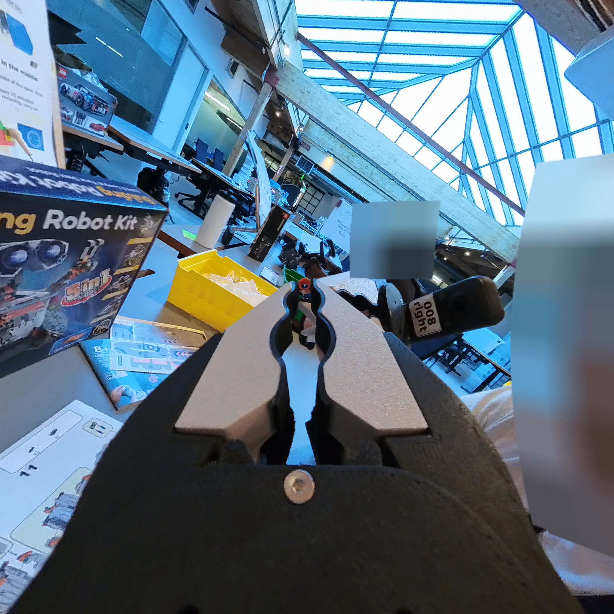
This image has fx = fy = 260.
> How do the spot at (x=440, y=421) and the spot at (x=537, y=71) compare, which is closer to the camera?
spot at (x=440, y=421)
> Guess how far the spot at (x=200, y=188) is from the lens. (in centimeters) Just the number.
433.1
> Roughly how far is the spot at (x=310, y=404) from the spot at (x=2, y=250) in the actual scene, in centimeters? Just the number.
50.9
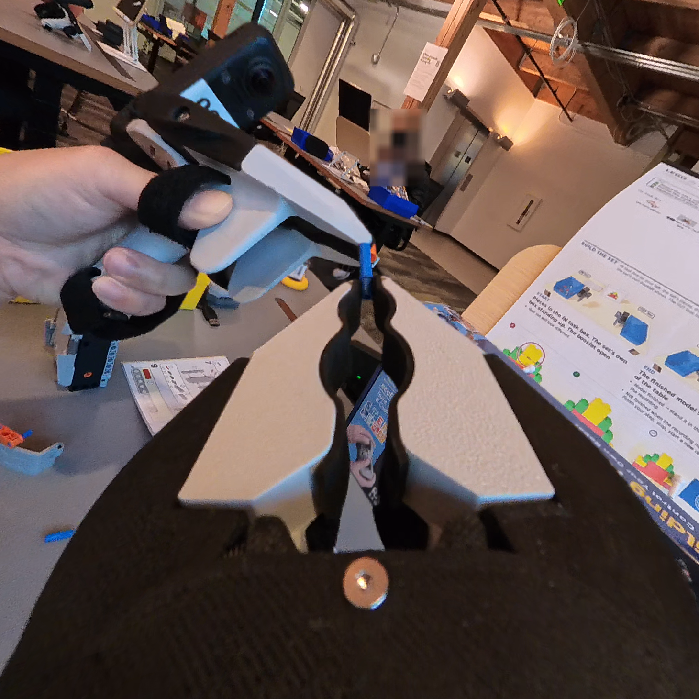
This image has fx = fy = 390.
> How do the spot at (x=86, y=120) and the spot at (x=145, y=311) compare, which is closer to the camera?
spot at (x=145, y=311)
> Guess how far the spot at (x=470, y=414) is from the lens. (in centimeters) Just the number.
7.9
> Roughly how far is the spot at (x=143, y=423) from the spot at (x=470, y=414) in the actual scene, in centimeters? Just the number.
40.9
